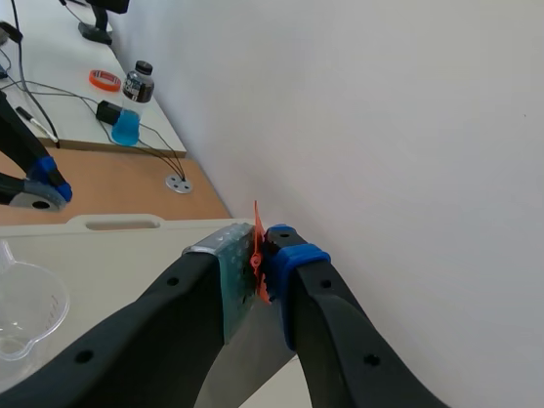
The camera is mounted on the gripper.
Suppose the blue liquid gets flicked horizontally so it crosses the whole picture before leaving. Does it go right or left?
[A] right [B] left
A
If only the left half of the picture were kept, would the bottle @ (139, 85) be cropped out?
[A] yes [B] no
B
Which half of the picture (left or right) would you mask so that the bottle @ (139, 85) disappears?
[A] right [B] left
B
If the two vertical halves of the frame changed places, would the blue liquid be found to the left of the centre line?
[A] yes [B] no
B
